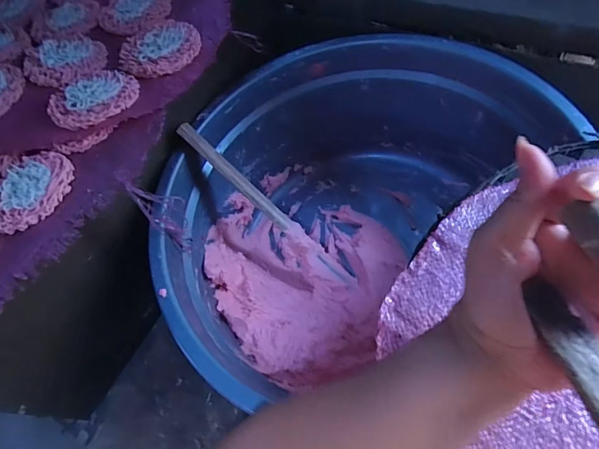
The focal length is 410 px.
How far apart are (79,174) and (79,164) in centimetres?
1.2

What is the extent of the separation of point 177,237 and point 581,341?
1.123 feet

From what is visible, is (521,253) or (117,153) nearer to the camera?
(521,253)

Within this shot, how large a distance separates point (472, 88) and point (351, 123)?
0.161m

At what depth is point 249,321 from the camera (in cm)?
41.9

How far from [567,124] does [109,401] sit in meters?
0.582

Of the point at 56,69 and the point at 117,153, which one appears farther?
the point at 56,69

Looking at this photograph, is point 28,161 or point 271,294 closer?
point 28,161

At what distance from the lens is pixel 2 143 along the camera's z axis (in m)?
0.376

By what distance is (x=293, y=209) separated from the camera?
0.582 meters

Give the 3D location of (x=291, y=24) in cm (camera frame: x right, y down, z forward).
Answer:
(-1.0, -25.1, 51.6)

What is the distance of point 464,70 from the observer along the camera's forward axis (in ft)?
1.445

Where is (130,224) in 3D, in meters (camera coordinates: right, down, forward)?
(-0.181, 0.000, 0.439)

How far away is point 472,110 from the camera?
46.8 cm

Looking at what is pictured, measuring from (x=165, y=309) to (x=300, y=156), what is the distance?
30.9 centimetres

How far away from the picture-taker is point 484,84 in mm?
435

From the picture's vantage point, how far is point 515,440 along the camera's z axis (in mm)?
264

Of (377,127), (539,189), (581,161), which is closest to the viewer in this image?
(539,189)

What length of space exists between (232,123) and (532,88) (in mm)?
314

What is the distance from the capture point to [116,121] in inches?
14.38

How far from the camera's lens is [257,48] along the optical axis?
447 millimetres

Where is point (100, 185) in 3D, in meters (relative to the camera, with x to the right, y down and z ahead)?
(-0.166, -0.032, 0.341)

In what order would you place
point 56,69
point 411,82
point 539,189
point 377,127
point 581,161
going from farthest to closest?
point 377,127, point 411,82, point 56,69, point 581,161, point 539,189
